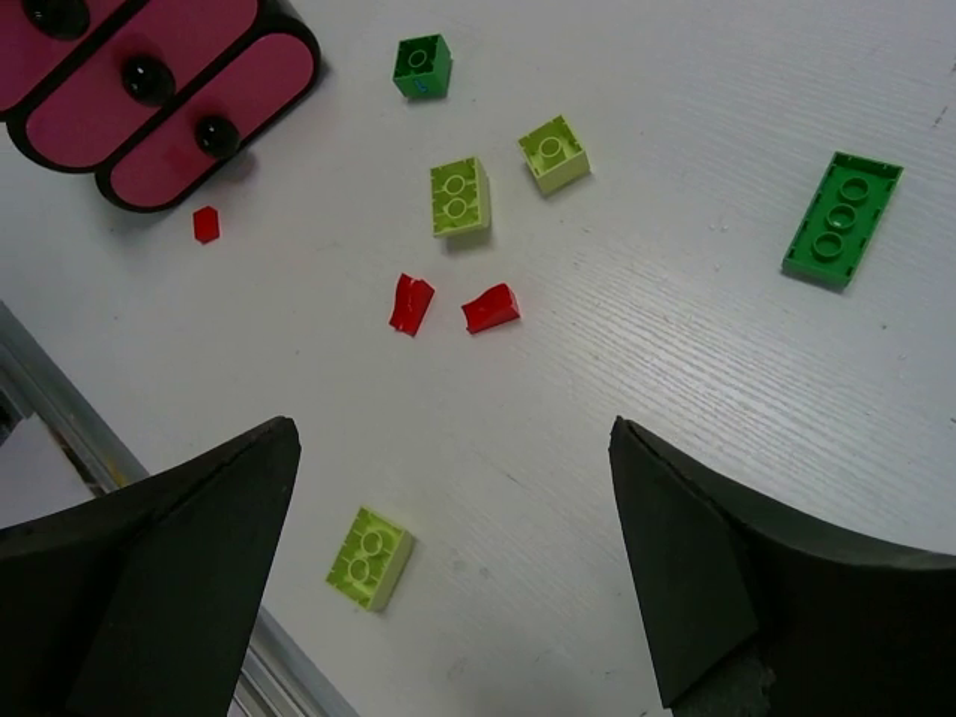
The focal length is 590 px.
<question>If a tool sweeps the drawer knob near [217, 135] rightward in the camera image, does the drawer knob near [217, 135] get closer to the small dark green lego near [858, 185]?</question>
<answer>yes</answer>
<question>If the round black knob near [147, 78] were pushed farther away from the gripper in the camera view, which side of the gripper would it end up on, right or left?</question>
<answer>left</answer>
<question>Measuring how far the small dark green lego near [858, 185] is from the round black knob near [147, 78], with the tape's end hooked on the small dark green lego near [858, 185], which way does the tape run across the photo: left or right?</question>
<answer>left</answer>
